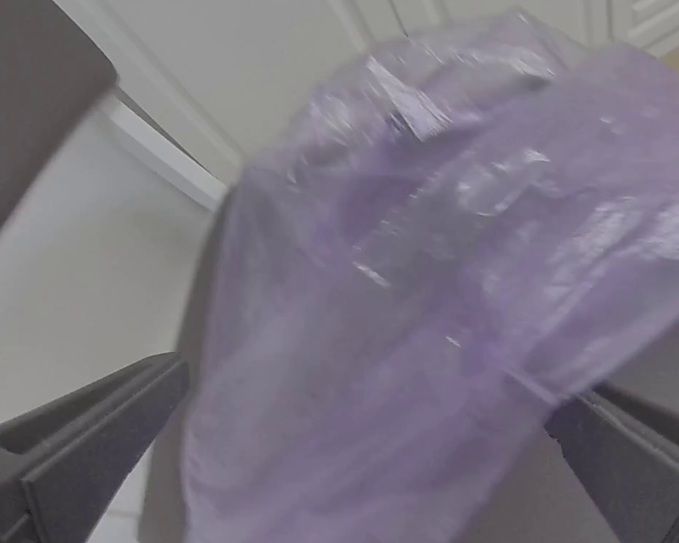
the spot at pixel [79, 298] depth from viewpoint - 521 mm
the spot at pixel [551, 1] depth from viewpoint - 466 mm
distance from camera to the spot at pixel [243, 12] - 411 mm
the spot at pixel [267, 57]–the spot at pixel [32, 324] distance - 499 mm
